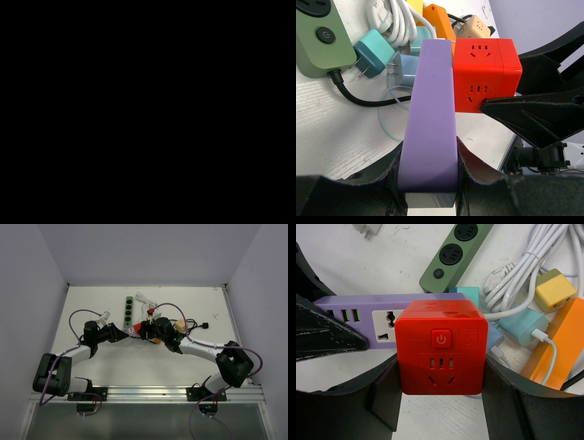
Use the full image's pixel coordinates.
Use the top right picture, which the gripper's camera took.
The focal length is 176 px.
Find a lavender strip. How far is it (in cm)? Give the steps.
Position in the image: (430, 112)
Opposite edges: (407, 123), (455, 123)
Apparent size = 455 - 407 = 48 px
True size ~ 3.1 cm
Distance from the camera = focal length * true size / apparent size = 176 * 3.1 / 48 = 11.4 cm
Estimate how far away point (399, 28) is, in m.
0.23
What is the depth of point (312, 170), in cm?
16.3
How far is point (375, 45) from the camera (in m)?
0.21
